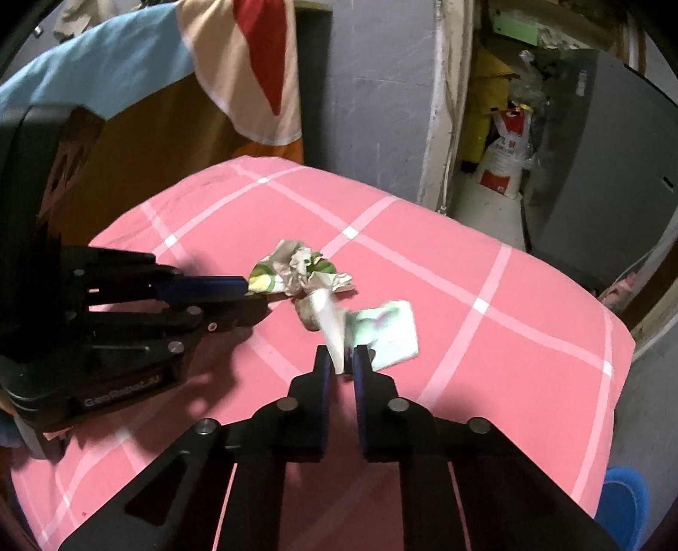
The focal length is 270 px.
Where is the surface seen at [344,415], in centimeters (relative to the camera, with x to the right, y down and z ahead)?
(0.3, 6.5, 11.2)

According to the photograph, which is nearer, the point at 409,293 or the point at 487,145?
the point at 409,293

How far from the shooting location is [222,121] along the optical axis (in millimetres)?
291

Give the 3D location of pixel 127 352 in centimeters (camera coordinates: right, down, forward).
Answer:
(-7.7, 2.7, 7.0)

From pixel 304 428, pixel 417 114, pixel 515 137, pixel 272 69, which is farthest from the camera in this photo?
pixel 515 137

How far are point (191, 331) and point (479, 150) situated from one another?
4.776 feet

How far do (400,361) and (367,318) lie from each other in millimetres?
30

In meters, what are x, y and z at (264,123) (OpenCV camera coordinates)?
(-0.117, -0.242, 0.360)

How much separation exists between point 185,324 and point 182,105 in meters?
0.295

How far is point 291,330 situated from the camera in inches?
5.68

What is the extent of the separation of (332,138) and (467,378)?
0.564 m

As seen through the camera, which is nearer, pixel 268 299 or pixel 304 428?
pixel 304 428

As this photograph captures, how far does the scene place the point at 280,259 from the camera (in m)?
0.142

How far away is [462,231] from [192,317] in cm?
19.6

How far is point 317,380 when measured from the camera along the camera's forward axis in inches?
3.58

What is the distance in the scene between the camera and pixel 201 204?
8.20 inches

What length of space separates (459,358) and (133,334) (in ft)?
0.516

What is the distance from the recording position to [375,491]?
0.086 meters

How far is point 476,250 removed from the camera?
0.181 metres

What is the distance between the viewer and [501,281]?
159 mm

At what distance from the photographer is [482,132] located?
1047 mm

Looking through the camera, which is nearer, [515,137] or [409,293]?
[409,293]

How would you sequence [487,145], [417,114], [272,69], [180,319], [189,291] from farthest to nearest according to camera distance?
1. [487,145]
2. [417,114]
3. [272,69]
4. [189,291]
5. [180,319]
